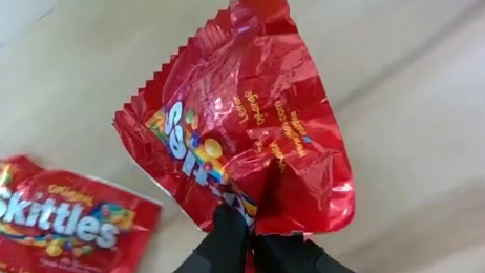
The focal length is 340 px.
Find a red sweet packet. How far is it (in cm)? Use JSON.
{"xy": [246, 130], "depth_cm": 8.9}
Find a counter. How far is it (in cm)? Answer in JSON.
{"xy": [424, 98], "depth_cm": 14.0}
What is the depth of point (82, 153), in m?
0.156
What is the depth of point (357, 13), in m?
0.138
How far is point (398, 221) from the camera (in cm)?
14.7
